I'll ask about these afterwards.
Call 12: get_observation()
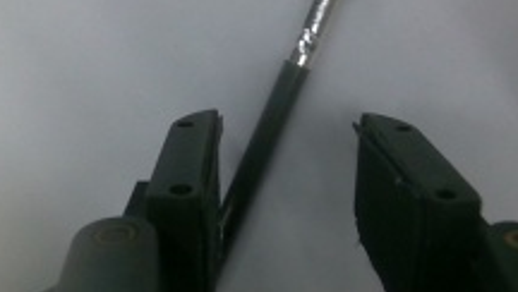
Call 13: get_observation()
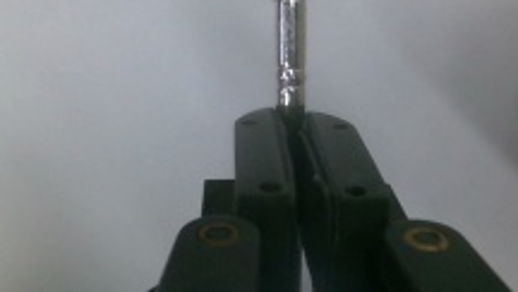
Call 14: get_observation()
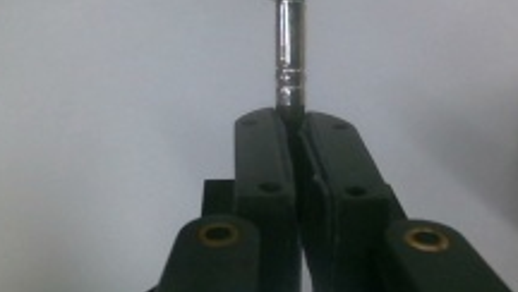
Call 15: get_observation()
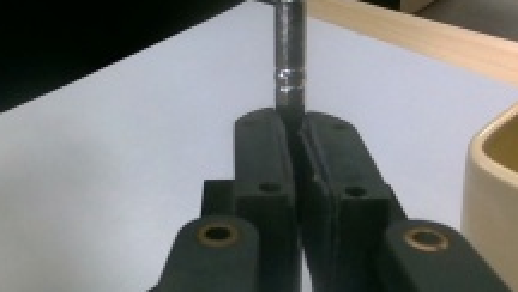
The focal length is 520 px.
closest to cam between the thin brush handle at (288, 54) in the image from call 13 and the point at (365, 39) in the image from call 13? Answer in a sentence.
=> Comparing how far the thin brush handle at (288, 54) in the image from call 13 and the point at (365, 39) in the image from call 13 are from the camera, the nearer is the thin brush handle at (288, 54) in the image from call 13.
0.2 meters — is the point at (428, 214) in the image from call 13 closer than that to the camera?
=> Yes.
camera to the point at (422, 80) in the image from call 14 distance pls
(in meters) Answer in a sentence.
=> From where the picture was taken, the point at (422, 80) in the image from call 14 is about 0.213 meters away.
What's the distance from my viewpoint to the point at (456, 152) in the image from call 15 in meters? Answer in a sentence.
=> The distance from the camera to the point at (456, 152) in the image from call 15 is 0.364 meters.
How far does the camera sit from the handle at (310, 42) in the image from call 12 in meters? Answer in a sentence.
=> The handle at (310, 42) in the image from call 12 appears at a camera distance of 0.112 meters.
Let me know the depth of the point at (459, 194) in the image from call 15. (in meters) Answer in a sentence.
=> The camera's distance to the point at (459, 194) in the image from call 15 comes out to 0.331 meters.
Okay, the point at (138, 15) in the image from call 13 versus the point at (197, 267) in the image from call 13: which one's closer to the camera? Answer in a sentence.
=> From the camera's viewpoint, the closer of the point at (138, 15) in the image from call 13 and the point at (197, 267) in the image from call 13 is the point at (197, 267) in the image from call 13.
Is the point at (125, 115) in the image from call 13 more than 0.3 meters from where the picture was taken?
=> No.
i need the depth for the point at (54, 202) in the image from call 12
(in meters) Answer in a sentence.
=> From the look of it, the point at (54, 202) in the image from call 12 is 0.125 meters from the camera.
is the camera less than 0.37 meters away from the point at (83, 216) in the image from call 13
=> Yes.
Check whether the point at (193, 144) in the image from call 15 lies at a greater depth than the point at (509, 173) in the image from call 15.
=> Yes.
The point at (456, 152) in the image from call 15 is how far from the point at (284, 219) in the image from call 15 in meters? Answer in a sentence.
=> The straight-line distance between the point at (284, 219) in the image from call 15 and the point at (456, 152) in the image from call 15 is 0.317 meters.
